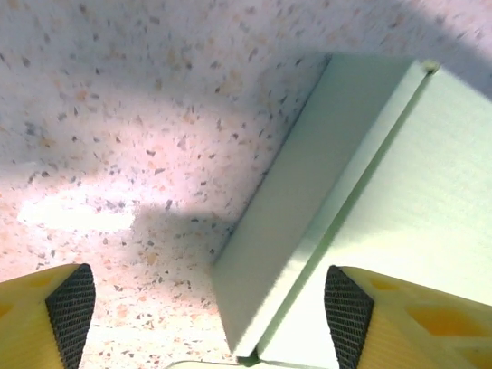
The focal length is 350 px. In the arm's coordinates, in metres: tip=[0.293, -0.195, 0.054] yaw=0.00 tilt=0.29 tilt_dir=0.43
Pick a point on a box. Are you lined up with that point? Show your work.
Box: at (430, 173)
Where the gripper would land: (178, 205)
Error right in the image ≈ 0.069 m
Error up in the image ≈ 0.023 m
Image right, in the arm's axes = (cos(yaw), sin(yaw)) = (cos(0.00), sin(0.00)) = (1.000, 0.000)
Image up, in the arm's axes = (-sin(yaw), cos(yaw)) = (0.000, 1.000)
Move = error right × image right + error up × image up = 0.069 × (1.000, 0.000) + 0.023 × (0.000, 1.000) = (0.069, 0.023) m
Goal = tip + move = (0.293, -0.195) + (0.069, 0.023) = (0.362, -0.172) m
Length of the move = √(0.069² + 0.023²) = 0.073 m
Lined up (within 0.02 m)? 0.073 ≥ 0.02, so no
